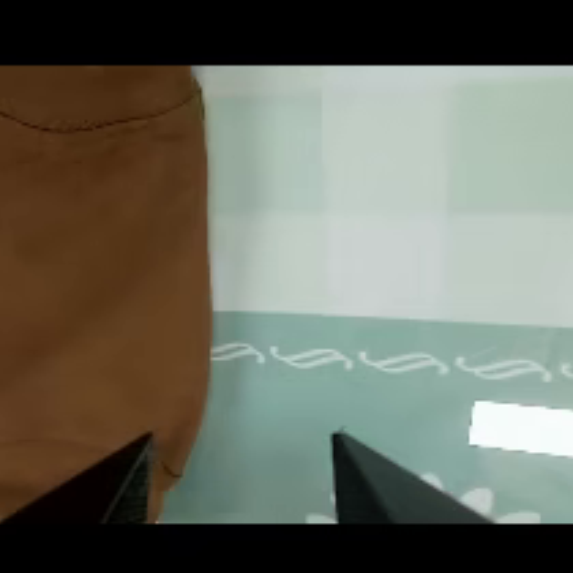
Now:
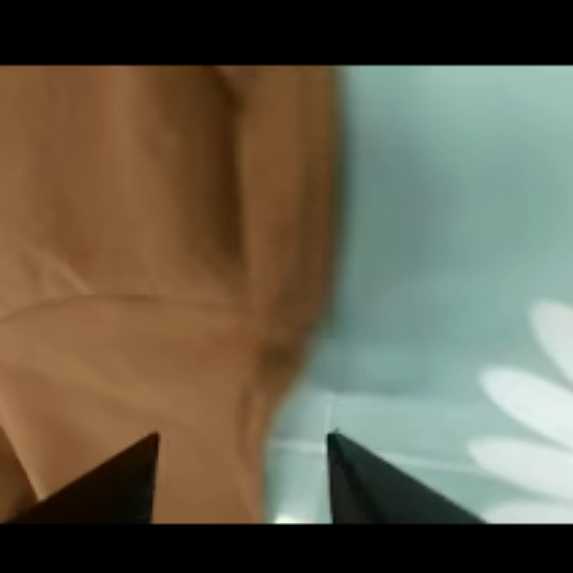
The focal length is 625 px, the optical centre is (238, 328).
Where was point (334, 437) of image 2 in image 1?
on the gripper
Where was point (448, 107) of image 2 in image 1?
[304, 388]
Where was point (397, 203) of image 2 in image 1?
[277, 421]
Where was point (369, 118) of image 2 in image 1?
[267, 385]
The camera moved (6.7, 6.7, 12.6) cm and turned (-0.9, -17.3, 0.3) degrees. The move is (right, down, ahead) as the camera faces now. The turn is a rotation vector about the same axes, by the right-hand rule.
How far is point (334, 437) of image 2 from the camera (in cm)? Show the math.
Same point in image 1: it moves with the camera, so can't triangulate
Estimated depth ≈ 19.0 cm
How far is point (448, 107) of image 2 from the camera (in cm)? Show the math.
Same point in image 1: (304, 388)
Lens distortion: small
With the camera's turn undone = (304, 388) rotated by (0.9, 17.3, -0.3) degrees = (508, 382)
Parallax in y = 382 - 107 = 275 px
Pixels from centre = 382 - 328 = 54 px
Depth = (focal length × move down - pixels from centre × move ahead) / parallax = (625 × 6.7 - 54 × 12.6) / 275 = (4187.5 - 680.4) / 275 = 3507.1 / 275 = 12.8 cm
